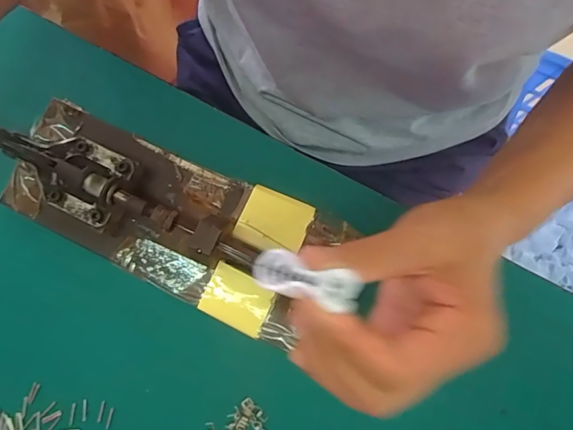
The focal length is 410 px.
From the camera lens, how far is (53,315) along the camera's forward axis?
0.317 metres

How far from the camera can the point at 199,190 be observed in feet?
1.065

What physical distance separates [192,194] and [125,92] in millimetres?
127

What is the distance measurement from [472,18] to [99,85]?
11.40 inches

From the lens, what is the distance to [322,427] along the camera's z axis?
1.028 feet

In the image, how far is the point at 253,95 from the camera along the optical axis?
430mm

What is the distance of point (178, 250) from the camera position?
320mm

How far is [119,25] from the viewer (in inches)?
23.67

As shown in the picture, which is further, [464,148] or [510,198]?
[464,148]

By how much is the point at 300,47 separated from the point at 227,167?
0.564ft

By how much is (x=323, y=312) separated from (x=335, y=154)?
286mm

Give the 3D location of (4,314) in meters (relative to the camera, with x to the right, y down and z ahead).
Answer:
(-0.225, 0.080, 0.316)

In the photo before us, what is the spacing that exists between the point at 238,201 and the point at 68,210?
0.417 ft

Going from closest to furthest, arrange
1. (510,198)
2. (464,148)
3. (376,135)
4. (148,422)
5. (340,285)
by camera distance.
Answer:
(340,285) < (510,198) < (148,422) < (376,135) < (464,148)

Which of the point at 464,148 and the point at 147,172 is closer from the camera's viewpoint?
the point at 147,172

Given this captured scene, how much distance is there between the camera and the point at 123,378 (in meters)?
0.313

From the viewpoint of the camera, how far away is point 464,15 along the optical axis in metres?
0.223

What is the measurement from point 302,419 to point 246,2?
29.8cm

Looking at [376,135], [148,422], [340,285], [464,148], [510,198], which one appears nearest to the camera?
[340,285]

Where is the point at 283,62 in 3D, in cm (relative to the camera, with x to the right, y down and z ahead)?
(-0.3, -12.0, 32.4)

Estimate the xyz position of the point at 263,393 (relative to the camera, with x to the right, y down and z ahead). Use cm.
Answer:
(-1.8, 13.5, 31.3)

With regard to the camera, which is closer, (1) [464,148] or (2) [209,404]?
(2) [209,404]

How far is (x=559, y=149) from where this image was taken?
0.252 metres
